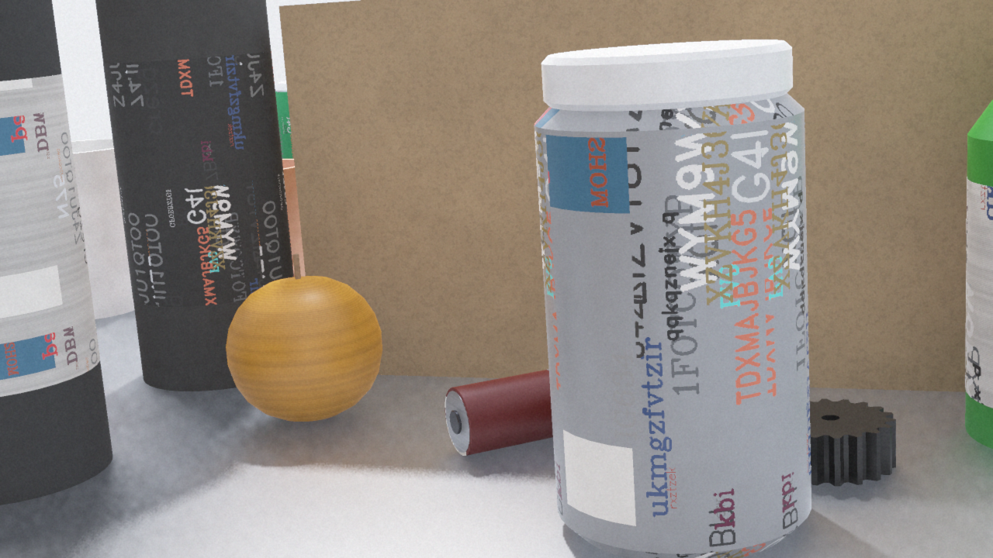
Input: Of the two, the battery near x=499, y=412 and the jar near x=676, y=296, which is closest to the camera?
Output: the jar
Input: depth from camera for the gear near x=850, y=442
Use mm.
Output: about 438 millimetres
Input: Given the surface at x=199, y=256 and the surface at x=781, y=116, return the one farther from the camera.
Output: the surface at x=199, y=256
